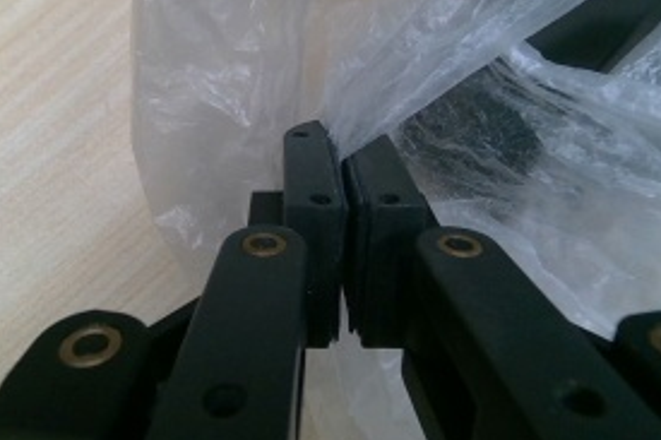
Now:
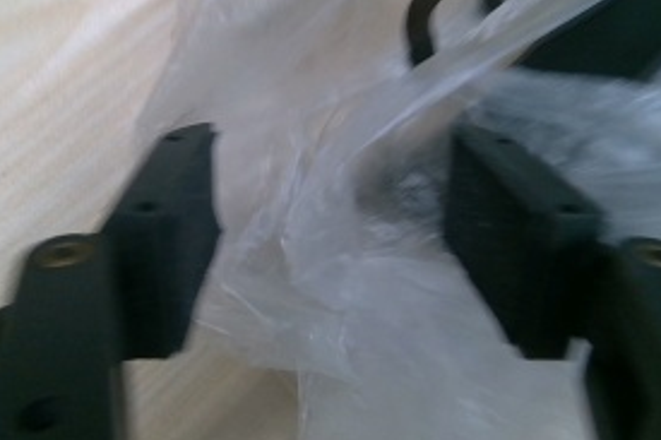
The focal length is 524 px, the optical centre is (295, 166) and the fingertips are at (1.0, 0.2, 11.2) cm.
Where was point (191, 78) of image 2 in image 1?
[167, 5]
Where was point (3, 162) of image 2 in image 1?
out of view
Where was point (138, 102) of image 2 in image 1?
[117, 35]
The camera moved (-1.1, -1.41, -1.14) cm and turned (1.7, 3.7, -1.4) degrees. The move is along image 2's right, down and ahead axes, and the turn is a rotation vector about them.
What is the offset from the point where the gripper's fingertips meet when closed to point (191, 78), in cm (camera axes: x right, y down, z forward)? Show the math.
In image 1: (167, 5)
Lens distortion: small
Without the rotation = (167, 5) rotated by (-1.7, -3.7, 1.4) degrees = (136, 16)
Shift in y = 16 - 78 = -62 px
Pixels from centre = 16 - 166 = -150 px
Depth = (focal length * move down - pixels from centre * move ahead) / shift = (524 * (-1.41) - (-150) * (-1.14)) / (-62) = (-738.84 - 171) / (-62) = -909.84 / (-62) = 14.7 cm
Right of the camera = (x - centre x) * depth / focal length = (191 - 295) * 14.7 / 524 = -2.9 cm
Down from the camera = (y - centre y) * depth / focal length = (78 - 166) * 14.7 / 524 = -2.5 cm
From the fingertips = (right, down, depth) - fingertips = (-2.9, -2.5, 14.7) - (1.0, 0.2, 11.2) = (-3.9, -2.7, 3.5) cm
Between the fingers? no
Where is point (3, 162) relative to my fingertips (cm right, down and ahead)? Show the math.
In image 1: out of view, so can't triangulate
Estimated depth ~ 13.8 cm
Right of the camera = (x - centre x) * depth / focal length = (3 - 295) * 13.8 / 524 = -7.7 cm
Down from the camera = (y - centre y) * depth / focal length = (162 - 166) * 13.8 / 524 = -0.1 cm
From the fingertips = (right, down, depth) - fingertips = (-7.7, -0.1, 13.8) - (1.0, 0.2, 11.2) = (-8.7, -0.3, 2.6) cm
Between the fingers? no
